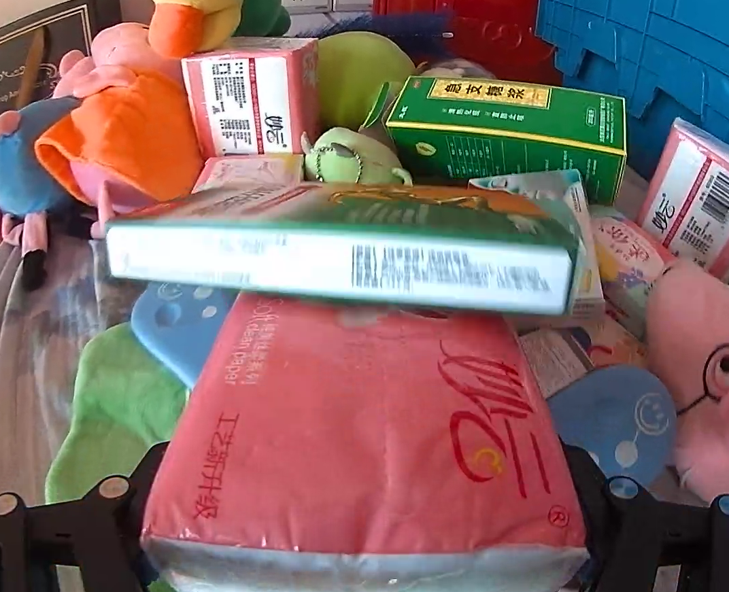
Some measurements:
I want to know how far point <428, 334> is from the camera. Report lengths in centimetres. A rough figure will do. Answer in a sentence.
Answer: Measured from the camera, point <428, 334> is 10 cm away.
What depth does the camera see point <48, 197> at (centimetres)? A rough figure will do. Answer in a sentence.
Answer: Point <48, 197> lies at roughly 24 cm from the camera.
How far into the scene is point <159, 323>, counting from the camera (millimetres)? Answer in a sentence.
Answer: The range from the camera to point <159, 323> is 189 mm.
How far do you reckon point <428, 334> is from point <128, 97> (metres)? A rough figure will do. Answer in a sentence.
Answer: In the real scene, point <428, 334> and point <128, 97> are separated by 0.26 m, point to point.
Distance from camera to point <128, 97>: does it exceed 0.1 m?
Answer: Yes
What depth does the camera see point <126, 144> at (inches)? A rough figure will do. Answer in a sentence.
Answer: Looking through the camera, point <126, 144> is about 9 in away.
